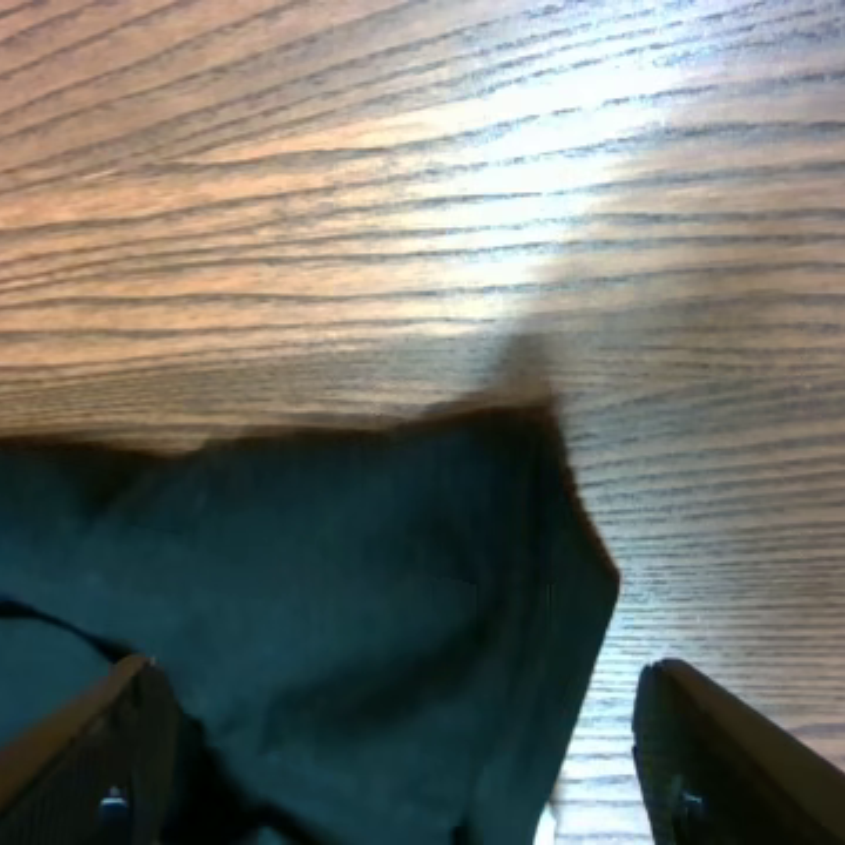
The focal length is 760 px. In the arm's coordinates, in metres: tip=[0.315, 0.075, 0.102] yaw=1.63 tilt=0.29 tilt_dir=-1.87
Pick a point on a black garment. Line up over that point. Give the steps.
Black garment: pixel (357, 583)
Going straight down, the gripper lands at: (514, 437)
Gap right in the image: about -0.033 m
Gap up in the image: about -0.034 m
Image right, in the arm's axes = (cos(yaw), sin(yaw)) = (cos(1.63), sin(1.63)) = (-0.059, 0.998)
Image up, in the arm's axes = (-sin(yaw), cos(yaw)) = (-0.998, -0.059)
Move = gap right * image right + gap up * image up = -0.033 * (-0.059, 0.998) + (-0.034) * (-0.998, -0.059) = (0.036, -0.031) m
Target = tip + move = (0.315, 0.075) + (0.036, -0.031) = (0.351, 0.044) m
Length of the move = sqrt(0.036^2 + (-0.031)^2) = 0.048 m
Lined up already (within 0.02 m)? 0.048 >= 0.02, so no
